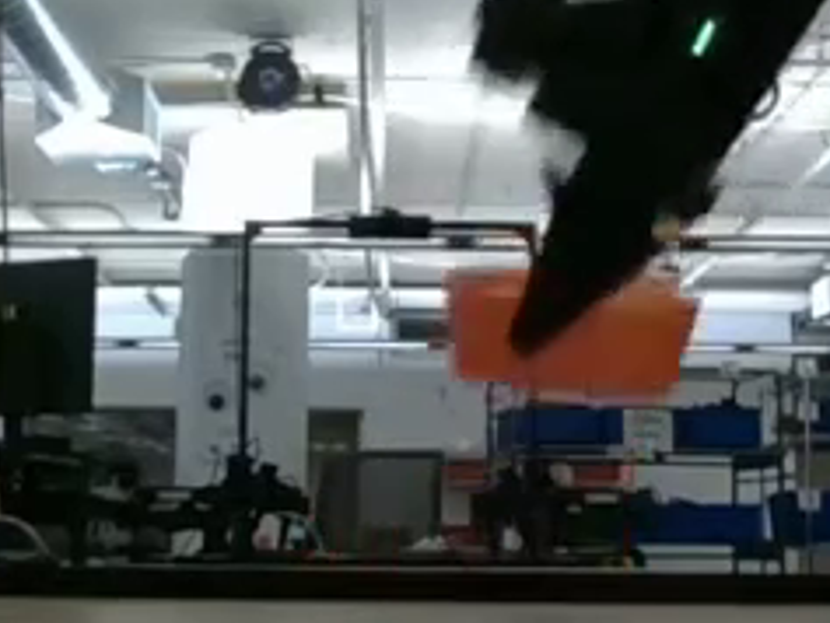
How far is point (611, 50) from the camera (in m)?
0.43
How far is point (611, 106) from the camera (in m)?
0.37
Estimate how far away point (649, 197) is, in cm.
36.9
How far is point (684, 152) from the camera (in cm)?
36.5
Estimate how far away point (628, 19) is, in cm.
43.1
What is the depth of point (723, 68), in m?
0.42
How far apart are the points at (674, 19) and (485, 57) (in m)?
0.07
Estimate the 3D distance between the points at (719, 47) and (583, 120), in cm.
8.6
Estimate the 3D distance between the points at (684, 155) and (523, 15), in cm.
9.8
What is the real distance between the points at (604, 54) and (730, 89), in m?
0.05
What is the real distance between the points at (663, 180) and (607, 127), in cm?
2.5
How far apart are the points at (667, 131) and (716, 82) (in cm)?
7.4
